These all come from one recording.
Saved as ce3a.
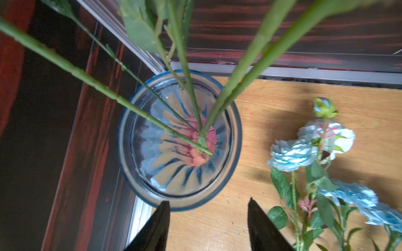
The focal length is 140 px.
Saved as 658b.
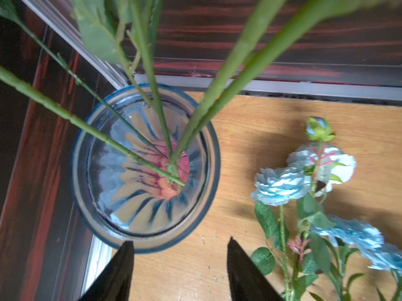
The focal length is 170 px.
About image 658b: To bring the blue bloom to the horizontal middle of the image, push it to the left.
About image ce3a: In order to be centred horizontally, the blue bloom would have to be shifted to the left.
